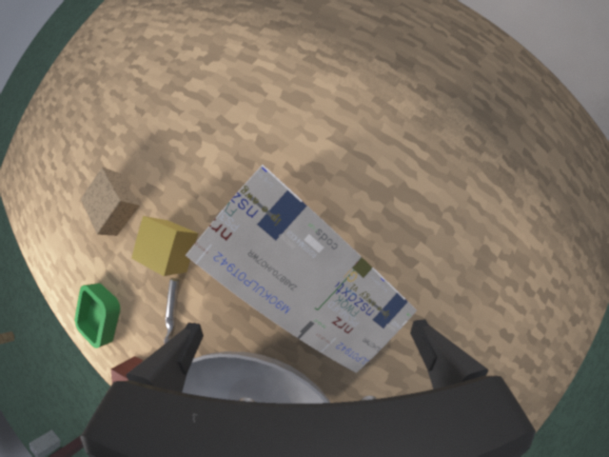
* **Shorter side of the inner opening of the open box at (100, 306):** 5 cm
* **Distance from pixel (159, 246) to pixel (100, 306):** 17 cm
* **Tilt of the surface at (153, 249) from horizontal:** 0 deg
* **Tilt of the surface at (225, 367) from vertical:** 49 deg
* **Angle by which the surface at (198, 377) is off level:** 52 deg
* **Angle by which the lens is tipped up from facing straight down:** 6 deg
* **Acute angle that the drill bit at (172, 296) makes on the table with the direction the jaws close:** 78 deg
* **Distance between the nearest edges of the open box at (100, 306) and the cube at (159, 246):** 10 cm
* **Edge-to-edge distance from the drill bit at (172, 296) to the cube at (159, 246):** 1 cm
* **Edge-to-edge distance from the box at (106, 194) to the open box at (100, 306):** 8 cm
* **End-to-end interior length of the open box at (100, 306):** 7 cm
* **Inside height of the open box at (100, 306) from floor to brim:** 2 cm
